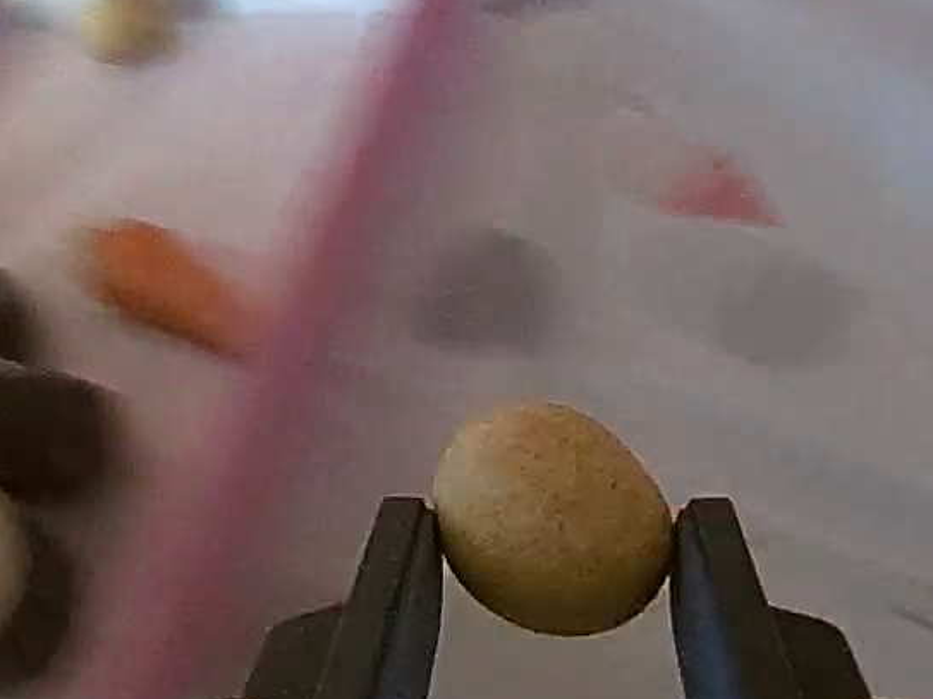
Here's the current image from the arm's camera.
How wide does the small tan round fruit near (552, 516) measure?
About 24 millimetres, judging by the image.

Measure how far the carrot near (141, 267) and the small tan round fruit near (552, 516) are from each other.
roughly 140 millimetres

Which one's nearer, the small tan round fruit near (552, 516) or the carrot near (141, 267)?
Closer: the small tan round fruit

